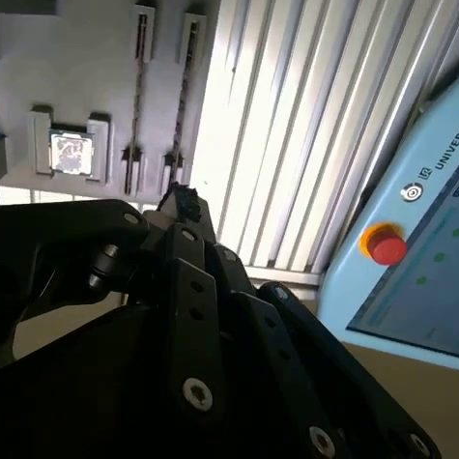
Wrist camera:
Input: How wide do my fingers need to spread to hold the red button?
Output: 3.1 centimeters.
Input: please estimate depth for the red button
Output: 32.1 centimeters.
